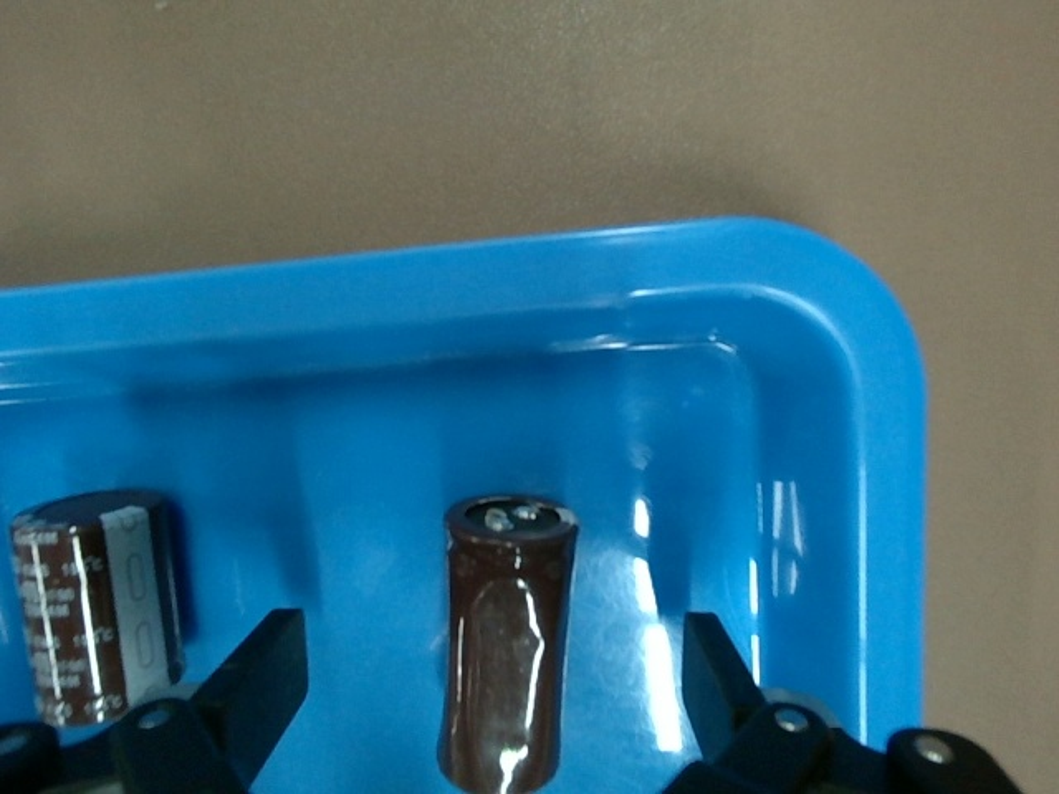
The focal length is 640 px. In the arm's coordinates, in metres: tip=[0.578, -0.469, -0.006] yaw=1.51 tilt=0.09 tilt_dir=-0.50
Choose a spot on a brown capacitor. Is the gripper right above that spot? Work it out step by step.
Brown capacitor: pixel (505, 654)
Spot straight below the gripper: (494, 646)
Gap right in the picture ≈ 0.006 m
Gap up in the picture ≈ 0.015 m
Picture right, in the arm's axes = (cos(yaw), sin(yaw)) = (cos(1.51), sin(1.51)) = (0.061, 0.998)
Picture up, in the arm's axes = (-sin(yaw), cos(yaw)) = (-0.998, 0.061)
Move = gap right · picture right + gap up · picture up = 0.006 · (0.061, 0.998) + 0.015 · (-0.998, 0.061) = (-0.015, 0.007) m
Goal = tip + move = (0.578, -0.469) + (-0.015, 0.007) = (0.563, -0.462) m
Length of the move = √((-0.015)² + 0.007²) = 0.017 m
Lined up (within 0.02 m)? 0.017 < 0.02, so yes
